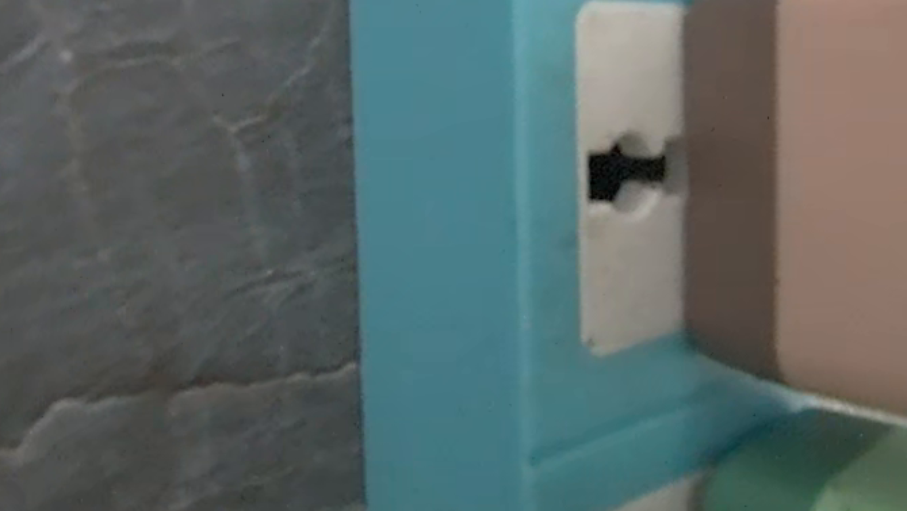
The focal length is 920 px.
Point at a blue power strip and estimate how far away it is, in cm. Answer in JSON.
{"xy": [521, 431], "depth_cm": 8.7}
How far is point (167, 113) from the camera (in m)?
0.096
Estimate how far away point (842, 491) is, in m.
0.090
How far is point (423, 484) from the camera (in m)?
0.098
